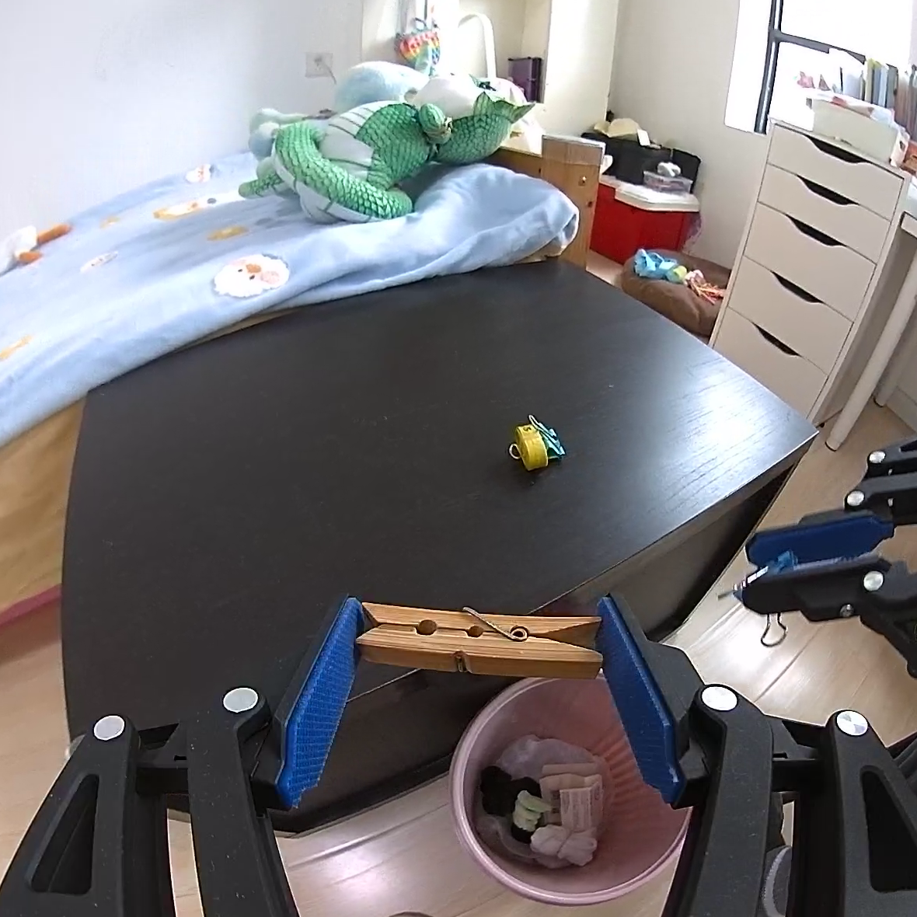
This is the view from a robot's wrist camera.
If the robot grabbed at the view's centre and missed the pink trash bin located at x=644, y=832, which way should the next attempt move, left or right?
right
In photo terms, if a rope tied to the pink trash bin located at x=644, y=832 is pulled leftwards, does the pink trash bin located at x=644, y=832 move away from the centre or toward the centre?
toward the centre
